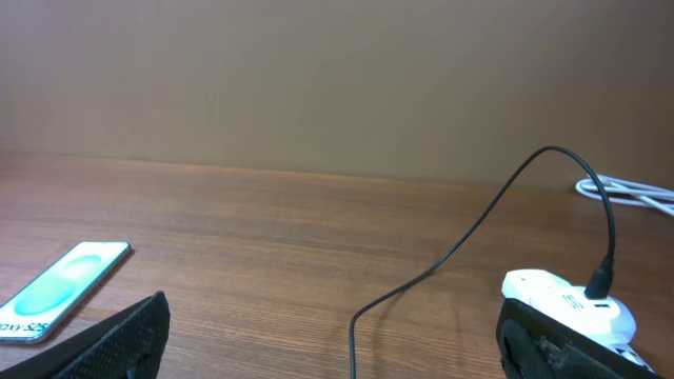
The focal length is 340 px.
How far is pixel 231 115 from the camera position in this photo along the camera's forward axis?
2.050 ft

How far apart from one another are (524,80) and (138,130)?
69.8 cm

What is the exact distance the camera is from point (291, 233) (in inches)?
17.98

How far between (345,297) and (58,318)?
0.889 feet

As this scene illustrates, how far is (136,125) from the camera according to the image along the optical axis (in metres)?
0.668

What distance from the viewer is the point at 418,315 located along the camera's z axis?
0.330 meters

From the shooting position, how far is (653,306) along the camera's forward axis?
0.339 m

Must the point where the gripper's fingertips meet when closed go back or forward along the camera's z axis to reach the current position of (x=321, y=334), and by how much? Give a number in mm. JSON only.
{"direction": "forward", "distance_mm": 214}

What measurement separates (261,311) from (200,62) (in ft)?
1.497

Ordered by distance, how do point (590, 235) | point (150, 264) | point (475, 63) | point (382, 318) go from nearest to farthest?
point (382, 318) < point (150, 264) < point (590, 235) < point (475, 63)

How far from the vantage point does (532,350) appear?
7.9cm

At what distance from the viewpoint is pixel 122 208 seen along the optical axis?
1.691ft

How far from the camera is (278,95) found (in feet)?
1.950

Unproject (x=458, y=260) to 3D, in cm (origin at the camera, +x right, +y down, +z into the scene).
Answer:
(14.9, 8.6, 40.6)

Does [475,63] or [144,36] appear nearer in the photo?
[475,63]

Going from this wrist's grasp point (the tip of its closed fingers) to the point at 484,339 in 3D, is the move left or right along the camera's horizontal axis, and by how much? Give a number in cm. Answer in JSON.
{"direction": "right", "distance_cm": 13.6}

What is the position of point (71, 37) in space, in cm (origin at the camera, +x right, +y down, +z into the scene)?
(-47.4, -27.3, 61.0)

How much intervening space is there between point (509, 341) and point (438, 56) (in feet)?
1.687

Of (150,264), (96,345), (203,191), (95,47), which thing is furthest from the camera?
(95,47)

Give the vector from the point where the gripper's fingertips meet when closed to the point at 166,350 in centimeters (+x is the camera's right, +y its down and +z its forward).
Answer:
(-14.4, 10.5, 19.8)

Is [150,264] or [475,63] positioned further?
[475,63]

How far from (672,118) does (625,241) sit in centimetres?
22.9

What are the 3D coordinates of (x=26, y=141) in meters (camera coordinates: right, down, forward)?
(-0.662, -0.102, 0.730)

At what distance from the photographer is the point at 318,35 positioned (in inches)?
21.29

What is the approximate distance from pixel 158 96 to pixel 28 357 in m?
0.473

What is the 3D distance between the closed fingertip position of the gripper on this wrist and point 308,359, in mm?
221

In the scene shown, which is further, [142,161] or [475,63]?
[142,161]
